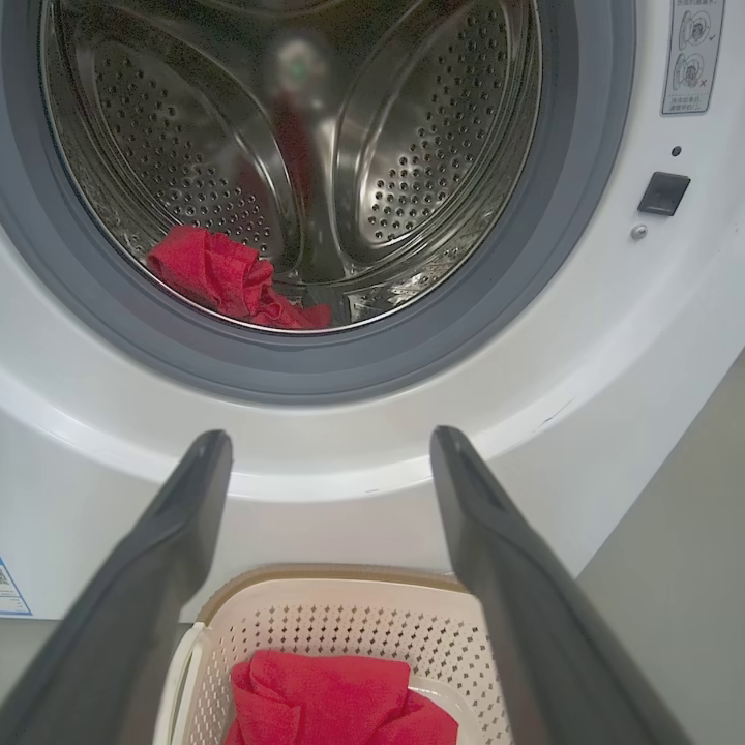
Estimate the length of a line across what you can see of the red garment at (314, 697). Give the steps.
True span ≈ 16.7 cm
Endpoints: (234, 697), (425, 697)
Span in the image = 425 − 234 = 191 px
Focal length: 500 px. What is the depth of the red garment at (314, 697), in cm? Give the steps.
Distance = focal length × true span / span in the image = 500 × 16.7 / 191 = 43.7 cm
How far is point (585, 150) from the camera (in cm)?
24.9
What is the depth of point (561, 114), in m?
0.250
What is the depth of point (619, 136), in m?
0.246
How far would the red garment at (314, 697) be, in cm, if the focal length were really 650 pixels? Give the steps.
Distance = focal length × true span / span in the image = 650 × 16.7 / 191 = 56.8 cm
